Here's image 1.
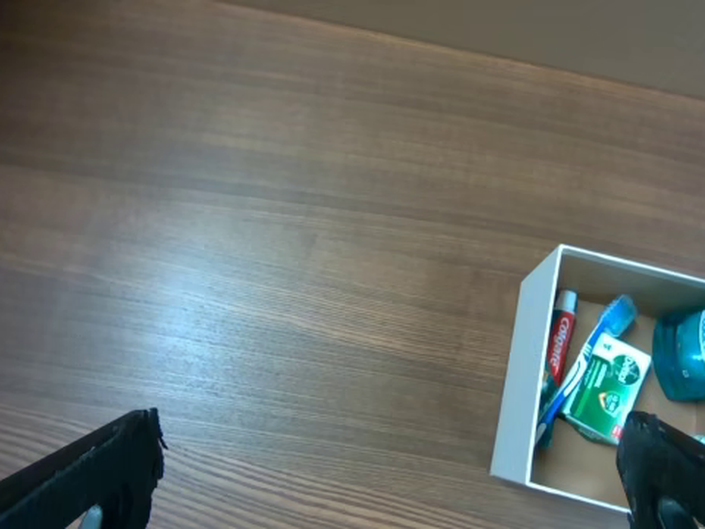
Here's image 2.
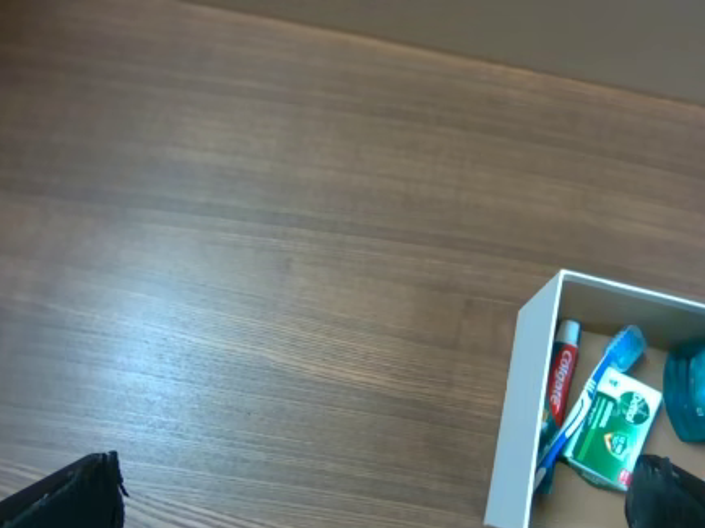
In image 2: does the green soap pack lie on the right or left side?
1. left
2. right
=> 2.
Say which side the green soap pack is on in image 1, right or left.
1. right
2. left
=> 1.
